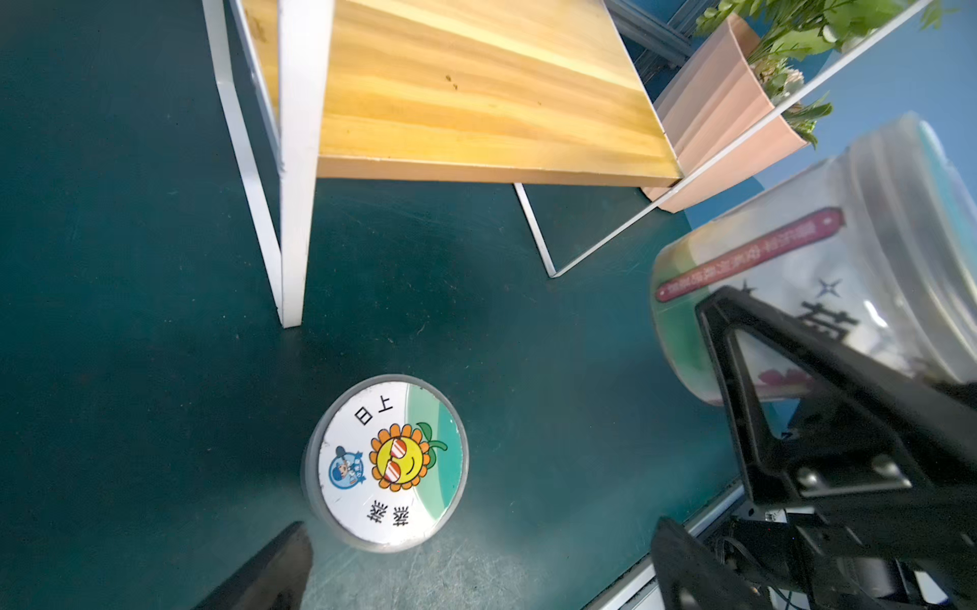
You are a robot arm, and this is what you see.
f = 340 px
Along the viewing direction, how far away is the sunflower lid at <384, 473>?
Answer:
It's 16.7 cm away.
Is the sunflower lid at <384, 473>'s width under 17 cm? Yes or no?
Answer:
Yes.
